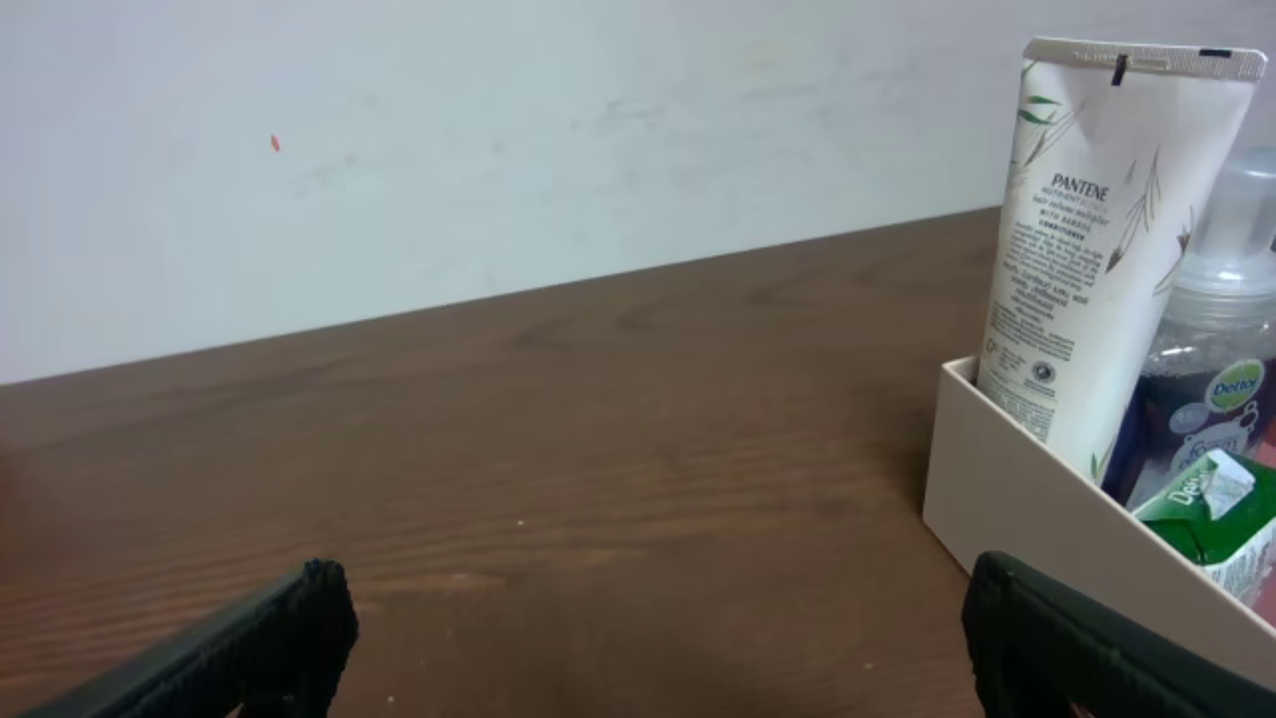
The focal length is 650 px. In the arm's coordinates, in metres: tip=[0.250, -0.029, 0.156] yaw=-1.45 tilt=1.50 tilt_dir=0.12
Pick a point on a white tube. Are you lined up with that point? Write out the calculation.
White tube: at (1131, 108)
Where the gripper would land if lowered straight down: below the picture
Offset right in the picture ≈ 0.146 m
Offset up in the picture ≈ 0.134 m
Picture right, in the arm's axes = (cos(yaw), sin(yaw)) = (cos(-1.45), sin(-1.45)) = (0.121, -0.993)
Picture up, in the arm's axes = (-sin(yaw), cos(yaw)) = (0.993, 0.121)
Move = offset right × picture right + offset up × picture up = 0.146 × (0.121, -0.993) + 0.134 × (0.993, 0.121) = (0.151, -0.129) m
Target = tip + move = (0.250, -0.029) + (0.151, -0.129) = (0.401, -0.158) m
Distance to move = √(0.151² + (-0.129)²) = 0.199 m
Lined up (within 0.02 m)? 0.199 ≥ 0.02, so no
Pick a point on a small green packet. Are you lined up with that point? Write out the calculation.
Small green packet: at (1211, 511)
Where the gripper would land if lowered straight down: below the picture
Offset right in the picture ≈ 0.179 m
Offset up in the picture ≈ 0.093 m
Picture right, in the arm's axes = (cos(yaw), sin(yaw)) = (cos(-1.45), sin(-1.45)) = (0.121, -0.993)
Picture up, in the arm's axes = (-sin(yaw), cos(yaw)) = (0.993, 0.121)
Move = offset right × picture right + offset up × picture up = 0.179 × (0.121, -0.993) + 0.093 × (0.993, 0.121) = (0.114, -0.166) m
Target = tip + move = (0.250, -0.029) + (0.114, -0.166) = (0.364, -0.195) m
Distance to move = √(0.114² + (-0.166)²) = 0.201 m
Lined up (within 0.02 m)? 0.201 ≥ 0.02, so no
